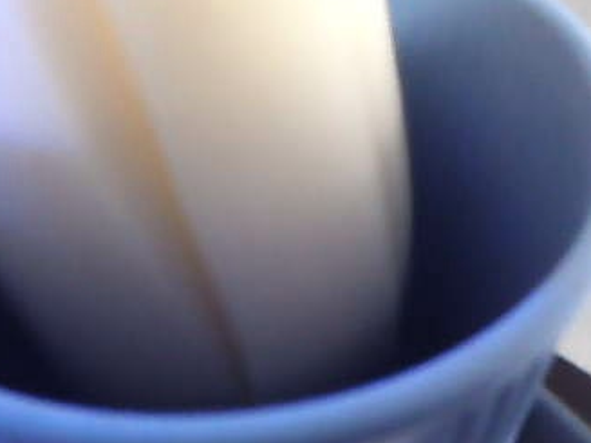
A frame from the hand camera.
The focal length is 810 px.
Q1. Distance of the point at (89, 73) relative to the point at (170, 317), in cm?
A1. 4 cm or so.

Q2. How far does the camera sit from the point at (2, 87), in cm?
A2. Around 10 cm.

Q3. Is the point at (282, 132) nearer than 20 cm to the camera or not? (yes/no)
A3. yes

